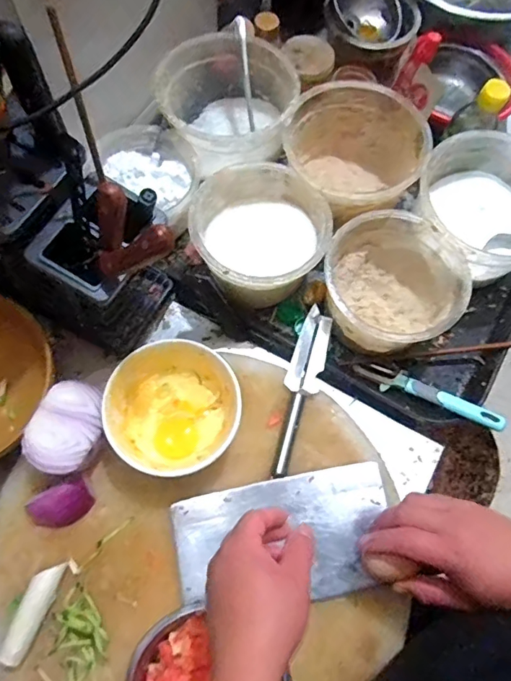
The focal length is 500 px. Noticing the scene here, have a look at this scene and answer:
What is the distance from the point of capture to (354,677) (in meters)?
0.471

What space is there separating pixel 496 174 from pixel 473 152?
0.048 m

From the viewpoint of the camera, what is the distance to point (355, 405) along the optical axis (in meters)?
0.585

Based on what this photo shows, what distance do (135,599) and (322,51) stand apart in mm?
685

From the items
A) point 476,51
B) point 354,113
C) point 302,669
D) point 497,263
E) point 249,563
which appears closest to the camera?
point 249,563

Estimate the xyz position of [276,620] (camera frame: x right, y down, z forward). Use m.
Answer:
(0.014, 0.192, 0.340)

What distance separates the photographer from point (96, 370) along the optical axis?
1.959ft

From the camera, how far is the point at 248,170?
0.569 m

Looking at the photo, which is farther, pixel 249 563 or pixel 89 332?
pixel 89 332

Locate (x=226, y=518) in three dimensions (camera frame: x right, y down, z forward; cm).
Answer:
(-3.0, 18.5, 51.5)

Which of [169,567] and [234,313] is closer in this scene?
[169,567]

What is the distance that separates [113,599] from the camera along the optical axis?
491mm

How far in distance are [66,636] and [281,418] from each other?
299 mm

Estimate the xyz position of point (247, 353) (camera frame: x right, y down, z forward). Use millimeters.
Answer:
(-9, 16, 601)

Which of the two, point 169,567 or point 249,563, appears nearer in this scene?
point 249,563

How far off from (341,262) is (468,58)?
0.407 meters

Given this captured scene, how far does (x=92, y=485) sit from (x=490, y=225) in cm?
60.1

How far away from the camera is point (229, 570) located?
0.366 m

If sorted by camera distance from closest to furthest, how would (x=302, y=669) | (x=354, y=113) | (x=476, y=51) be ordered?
(x=302, y=669) < (x=354, y=113) < (x=476, y=51)

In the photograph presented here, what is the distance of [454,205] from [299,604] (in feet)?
1.822

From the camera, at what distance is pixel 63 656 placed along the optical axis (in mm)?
472

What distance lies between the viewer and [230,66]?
26.06 inches

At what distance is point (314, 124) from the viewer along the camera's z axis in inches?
25.97
